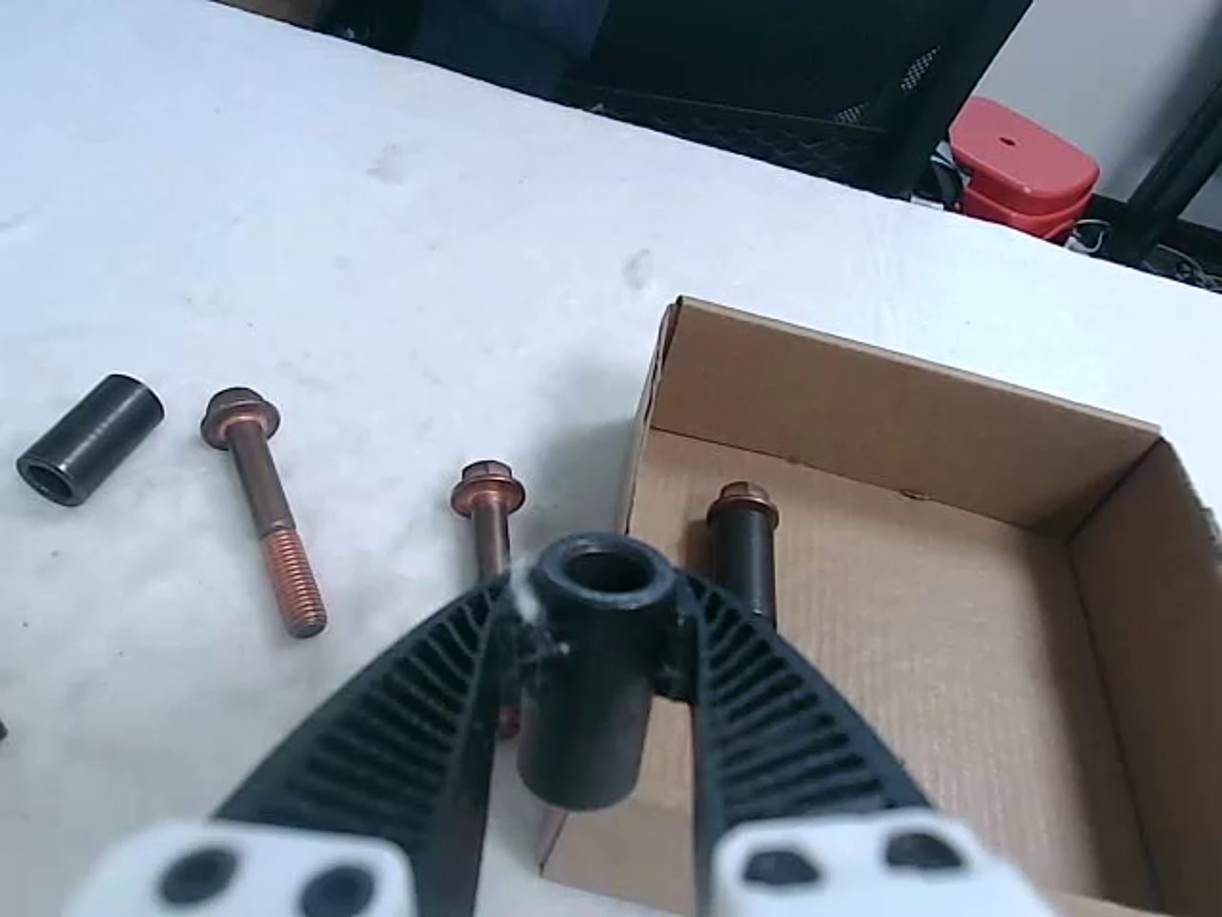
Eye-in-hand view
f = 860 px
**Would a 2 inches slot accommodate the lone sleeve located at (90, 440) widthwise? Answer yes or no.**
yes

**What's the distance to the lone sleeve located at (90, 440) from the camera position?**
approx. 25.3 centimetres

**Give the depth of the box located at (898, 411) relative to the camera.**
approx. 32.1 centimetres

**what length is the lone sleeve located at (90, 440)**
approx. 4.3 centimetres

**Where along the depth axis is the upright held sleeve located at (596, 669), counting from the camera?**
approx. 12.2 centimetres

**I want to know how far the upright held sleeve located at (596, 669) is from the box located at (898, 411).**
approx. 23.0 centimetres

